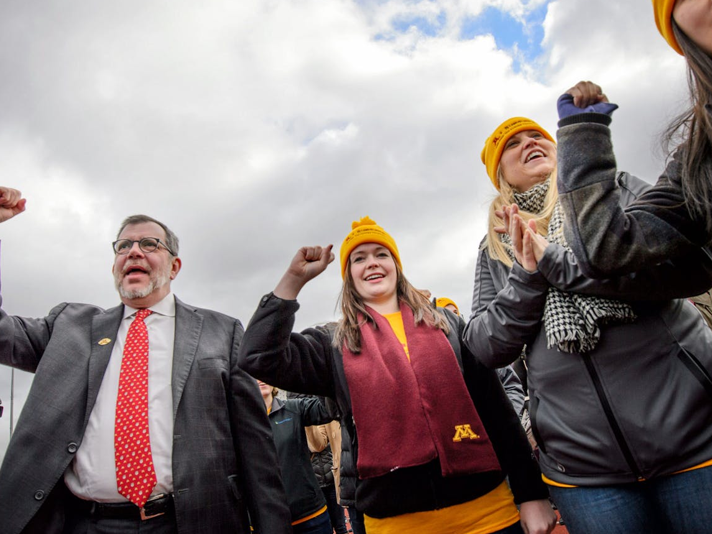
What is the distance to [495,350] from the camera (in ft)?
6.72

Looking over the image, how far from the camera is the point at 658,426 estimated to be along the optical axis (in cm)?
155

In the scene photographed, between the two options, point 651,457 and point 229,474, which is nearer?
point 651,457

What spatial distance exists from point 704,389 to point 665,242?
0.52 meters

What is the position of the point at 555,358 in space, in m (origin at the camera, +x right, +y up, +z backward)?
(0.74, -0.34, -1.81)

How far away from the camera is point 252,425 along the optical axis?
8.22 ft

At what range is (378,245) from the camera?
2.95 metres

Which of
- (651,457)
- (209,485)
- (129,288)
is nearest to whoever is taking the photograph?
(651,457)

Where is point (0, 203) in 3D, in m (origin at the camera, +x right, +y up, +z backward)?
(-1.88, 0.34, -2.59)

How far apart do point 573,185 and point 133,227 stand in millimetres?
2542

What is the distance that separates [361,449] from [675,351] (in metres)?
1.31

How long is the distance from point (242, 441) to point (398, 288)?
1.20 meters

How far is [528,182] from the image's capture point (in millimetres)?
2461

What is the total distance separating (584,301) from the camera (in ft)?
5.71

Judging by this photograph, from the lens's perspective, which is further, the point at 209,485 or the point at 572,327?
the point at 209,485

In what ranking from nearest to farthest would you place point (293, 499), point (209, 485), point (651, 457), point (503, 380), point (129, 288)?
point (651, 457)
point (209, 485)
point (129, 288)
point (503, 380)
point (293, 499)

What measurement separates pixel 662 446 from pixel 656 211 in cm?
74

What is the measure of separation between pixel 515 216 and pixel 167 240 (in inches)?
86.1

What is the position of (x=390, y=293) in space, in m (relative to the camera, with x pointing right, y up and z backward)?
(0.20, -0.15, -2.81)

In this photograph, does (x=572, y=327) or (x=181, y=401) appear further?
(x=181, y=401)

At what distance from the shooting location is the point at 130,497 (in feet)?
6.92

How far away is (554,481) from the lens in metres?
1.83

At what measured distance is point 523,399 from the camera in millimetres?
3183
